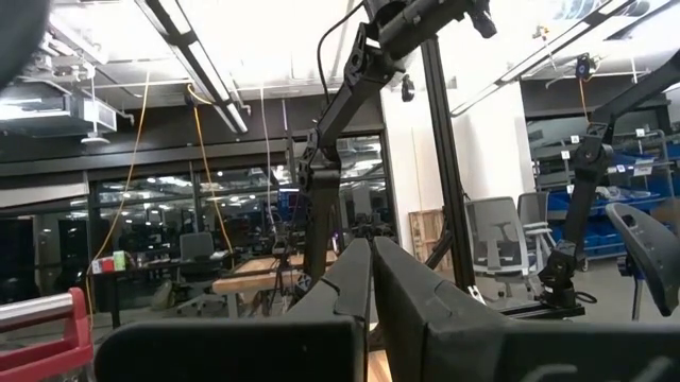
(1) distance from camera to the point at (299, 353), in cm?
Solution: 3.5 centimetres
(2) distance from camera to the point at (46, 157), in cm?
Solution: 473.5 centimetres
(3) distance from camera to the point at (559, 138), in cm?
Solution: 483.2 centimetres
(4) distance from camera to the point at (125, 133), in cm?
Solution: 488.9 centimetres
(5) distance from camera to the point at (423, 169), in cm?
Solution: 517.0 centimetres
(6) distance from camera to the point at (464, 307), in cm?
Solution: 6.3 centimetres
